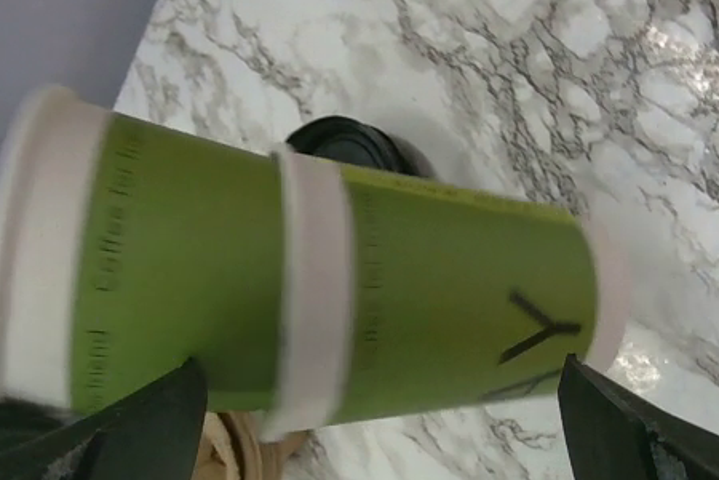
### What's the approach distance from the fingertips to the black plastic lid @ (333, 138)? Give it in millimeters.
197 mm.

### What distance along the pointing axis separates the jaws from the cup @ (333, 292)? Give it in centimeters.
1.6 cm.

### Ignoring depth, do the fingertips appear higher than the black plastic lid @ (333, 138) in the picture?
No.

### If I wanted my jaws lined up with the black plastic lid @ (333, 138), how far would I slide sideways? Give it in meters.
0.032 m to the left.

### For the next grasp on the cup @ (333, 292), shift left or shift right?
Left.

